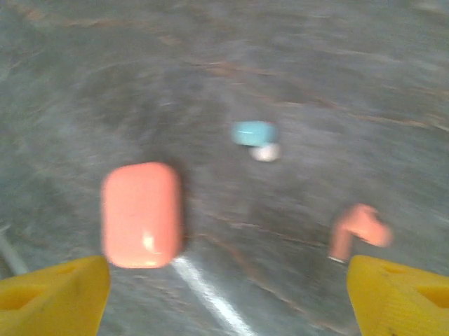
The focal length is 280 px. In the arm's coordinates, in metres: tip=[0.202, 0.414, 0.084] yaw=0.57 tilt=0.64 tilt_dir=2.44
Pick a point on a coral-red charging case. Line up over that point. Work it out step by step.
Coral-red charging case: at (142, 213)
Where the gripper would land: (252, 244)
Offset right in the image ~ -0.059 m
Offset up in the image ~ 0.018 m
Image right, in the arm's axes = (cos(yaw), sin(yaw)) = (cos(0.57), sin(0.57)) = (0.842, 0.540)
Image up, in the arm's axes = (-sin(yaw), cos(yaw)) = (-0.540, 0.842)
Move = offset right * image right + offset up * image up = -0.059 * (0.842, 0.540) + 0.018 * (-0.540, 0.842) = (-0.059, -0.017) m
New position = tip + move = (0.202, 0.414) + (-0.059, -0.017) = (0.143, 0.397) m
Length of the move = sqrt((-0.059)**2 + (-0.017)**2) = 0.061 m
Already lined up (within 0.02 m)? 0.061 >= 0.02, so no
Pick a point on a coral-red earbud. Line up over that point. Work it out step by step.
Coral-red earbud: at (358, 231)
Where the gripper would land: (252, 244)
Offset right in the image ~ 0.054 m
Offset up in the image ~ 0.009 m
Image right, in the arm's axes = (cos(yaw), sin(yaw)) = (cos(0.57), sin(0.57)) = (0.842, 0.540)
Image up, in the arm's axes = (-sin(yaw), cos(yaw)) = (-0.540, 0.842)
Move = offset right * image right + offset up * image up = 0.054 * (0.842, 0.540) + 0.009 * (-0.540, 0.842) = (0.041, 0.037) m
New position = tip + move = (0.202, 0.414) + (0.041, 0.037) = (0.243, 0.451) m
Length of the move = sqrt(0.041**2 + 0.037**2) = 0.055 m
Already lined up (within 0.02 m)? 0.055 >= 0.02, so no
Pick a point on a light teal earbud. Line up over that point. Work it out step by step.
Light teal earbud: at (254, 133)
Where the gripper would land: (252, 244)
Offset right in the image ~ 0.004 m
Offset up in the image ~ 0.062 m
Image right, in the arm's axes = (cos(yaw), sin(yaw)) = (cos(0.57), sin(0.57)) = (0.842, 0.540)
Image up, in the arm's axes = (-sin(yaw), cos(yaw)) = (-0.540, 0.842)
Move = offset right * image right + offset up * image up = 0.004 * (0.842, 0.540) + 0.062 * (-0.540, 0.842) = (-0.030, 0.054) m
New position = tip + move = (0.202, 0.414) + (-0.030, 0.054) = (0.172, 0.468) m
Length of the move = sqrt((-0.030)**2 + 0.054**2) = 0.062 m
Already lined up (within 0.02 m)? 0.062 >= 0.02, so no
